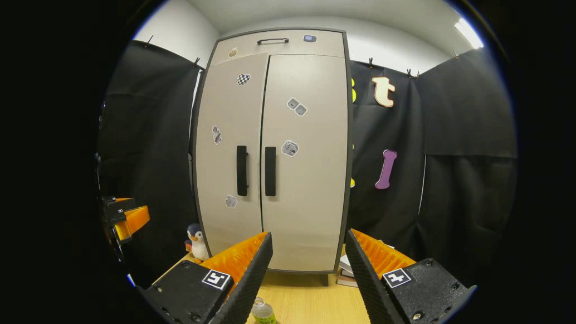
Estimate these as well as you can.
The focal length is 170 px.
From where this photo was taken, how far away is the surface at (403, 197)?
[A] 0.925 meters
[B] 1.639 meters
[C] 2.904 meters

A

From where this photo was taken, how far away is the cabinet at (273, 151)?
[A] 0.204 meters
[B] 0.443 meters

B

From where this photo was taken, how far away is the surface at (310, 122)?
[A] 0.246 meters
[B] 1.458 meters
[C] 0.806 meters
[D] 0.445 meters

D

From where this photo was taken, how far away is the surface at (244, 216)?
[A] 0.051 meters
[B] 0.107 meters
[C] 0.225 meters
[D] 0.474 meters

D

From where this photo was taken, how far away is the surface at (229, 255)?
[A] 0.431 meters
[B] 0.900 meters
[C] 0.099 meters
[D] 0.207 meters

C

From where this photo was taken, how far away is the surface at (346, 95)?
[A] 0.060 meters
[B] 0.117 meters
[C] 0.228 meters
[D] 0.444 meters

D

